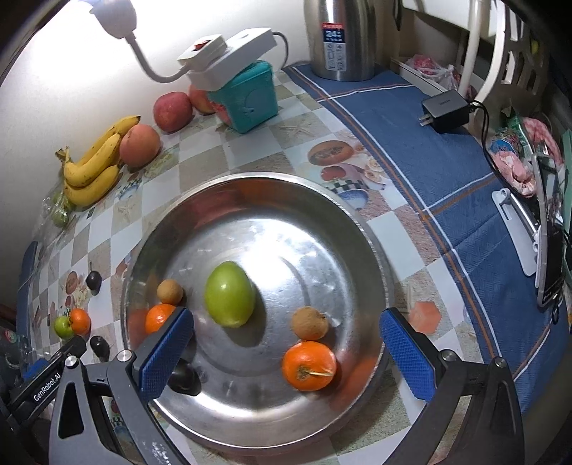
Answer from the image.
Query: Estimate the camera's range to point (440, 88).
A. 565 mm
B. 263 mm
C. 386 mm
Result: B. 263 mm
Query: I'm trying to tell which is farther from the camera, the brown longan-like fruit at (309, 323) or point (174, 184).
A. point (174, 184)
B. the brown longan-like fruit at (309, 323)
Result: A. point (174, 184)
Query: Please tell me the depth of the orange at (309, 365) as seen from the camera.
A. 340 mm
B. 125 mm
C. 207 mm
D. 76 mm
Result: B. 125 mm
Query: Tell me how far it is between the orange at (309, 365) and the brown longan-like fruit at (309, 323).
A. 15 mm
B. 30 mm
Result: B. 30 mm
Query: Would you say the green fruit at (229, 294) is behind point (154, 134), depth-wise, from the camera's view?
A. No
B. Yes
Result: A. No
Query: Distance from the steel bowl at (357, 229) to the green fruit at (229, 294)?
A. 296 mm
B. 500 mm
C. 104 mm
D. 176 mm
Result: C. 104 mm
